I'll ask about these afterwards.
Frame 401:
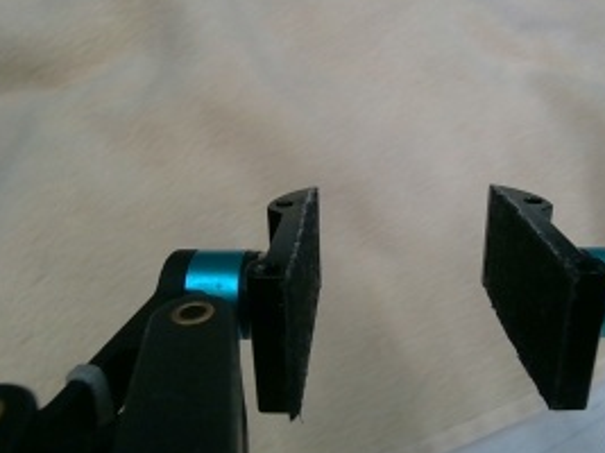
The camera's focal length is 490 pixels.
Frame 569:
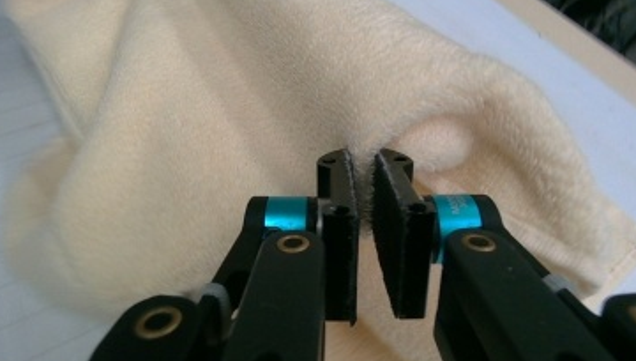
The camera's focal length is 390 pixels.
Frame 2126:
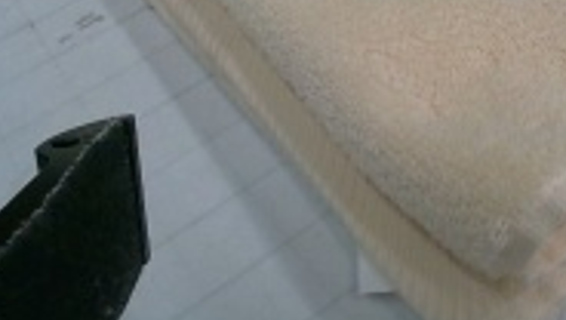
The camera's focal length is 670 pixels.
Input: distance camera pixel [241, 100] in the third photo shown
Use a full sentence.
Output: In camera coordinates, pixel [241, 100] in the third photo shown has a depth of 19 centimetres.
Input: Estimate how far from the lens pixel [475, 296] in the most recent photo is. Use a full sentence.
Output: The camera is separated from pixel [475, 296] in the most recent photo by 14 centimetres.
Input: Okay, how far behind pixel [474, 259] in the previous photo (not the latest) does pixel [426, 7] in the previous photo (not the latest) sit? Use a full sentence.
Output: Along the optical axis, pixel [426, 7] in the previous photo (not the latest) is offset behind pixel [474, 259] in the previous photo (not the latest) by 27 centimetres.
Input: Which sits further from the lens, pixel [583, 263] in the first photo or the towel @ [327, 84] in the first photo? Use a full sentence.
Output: Out of the towel @ [327, 84] in the first photo and pixel [583, 263] in the first photo, the one further from the camera is the towel @ [327, 84] in the first photo.
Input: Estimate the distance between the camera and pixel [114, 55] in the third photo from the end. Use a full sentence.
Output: The picture puts pixel [114, 55] in the third photo from the end at a depth of 27 centimetres.
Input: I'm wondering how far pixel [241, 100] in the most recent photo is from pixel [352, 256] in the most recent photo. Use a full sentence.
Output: The estimated distance from pixel [241, 100] in the most recent photo to pixel [352, 256] in the most recent photo is 6 centimetres.
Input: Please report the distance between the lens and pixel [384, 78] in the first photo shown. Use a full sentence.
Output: Pixel [384, 78] in the first photo shown sits 25 centimetres from the camera.
